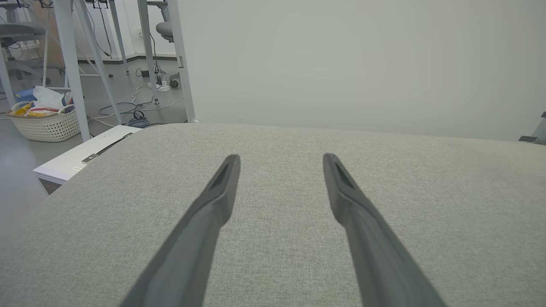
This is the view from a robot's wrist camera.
Kindly provide the distance between the spot at pixel column 462, row 289 and the spot at pixel column 85, row 87. Report lengths in centimetres.
Roughly 261.3 centimeters
Kindly provide the distance between the spot at pixel column 292, row 175 and the counter at column 428, row 192. Report lengths in centimetres.
Roughly 19.4 centimeters
Kindly provide the distance between the spot at pixel column 221, row 273 and the spot at pixel column 427, row 96. Report lengths in centimetres.
Roughly 71.8 centimeters
Kindly provide the distance between the spot at pixel column 83, row 71 and the spot at pixel column 103, row 149. Report lengths in centimetres.
Roughly 218.2 centimeters
